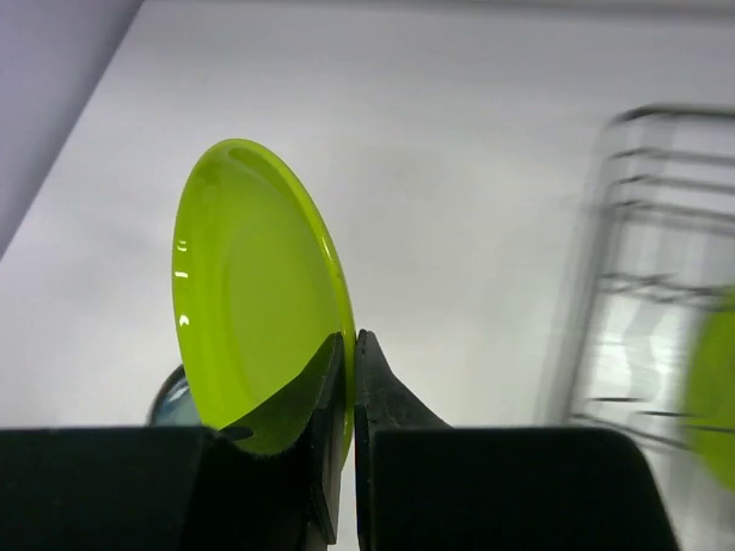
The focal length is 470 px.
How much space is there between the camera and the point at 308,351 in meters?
0.183

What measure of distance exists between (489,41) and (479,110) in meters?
0.082

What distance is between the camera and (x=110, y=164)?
584 millimetres

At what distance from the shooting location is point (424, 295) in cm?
40.9

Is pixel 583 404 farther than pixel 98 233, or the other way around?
pixel 98 233

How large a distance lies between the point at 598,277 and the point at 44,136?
693 mm

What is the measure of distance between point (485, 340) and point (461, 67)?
10.83 inches

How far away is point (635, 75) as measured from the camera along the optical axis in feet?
1.355

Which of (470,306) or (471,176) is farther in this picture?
(471,176)

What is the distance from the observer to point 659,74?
406mm

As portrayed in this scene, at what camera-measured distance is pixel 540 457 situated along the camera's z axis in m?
0.032

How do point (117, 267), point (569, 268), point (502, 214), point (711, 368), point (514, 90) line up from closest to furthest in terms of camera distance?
point (711, 368), point (569, 268), point (502, 214), point (514, 90), point (117, 267)

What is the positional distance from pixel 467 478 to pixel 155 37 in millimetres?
756

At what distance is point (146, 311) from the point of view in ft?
1.621

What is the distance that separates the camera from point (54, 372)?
0.506m

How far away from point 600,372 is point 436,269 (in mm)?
152

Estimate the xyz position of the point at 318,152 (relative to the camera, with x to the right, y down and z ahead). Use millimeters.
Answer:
(-51, -128, 493)

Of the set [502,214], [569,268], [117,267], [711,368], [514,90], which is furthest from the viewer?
[117,267]

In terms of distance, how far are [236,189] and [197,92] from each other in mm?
436

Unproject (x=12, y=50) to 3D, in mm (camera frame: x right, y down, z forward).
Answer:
(-431, -273, 573)

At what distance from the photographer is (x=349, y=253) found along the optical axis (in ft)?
1.457

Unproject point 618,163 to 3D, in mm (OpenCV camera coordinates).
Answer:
(210, -94, 393)

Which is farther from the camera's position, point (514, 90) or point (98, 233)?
point (98, 233)
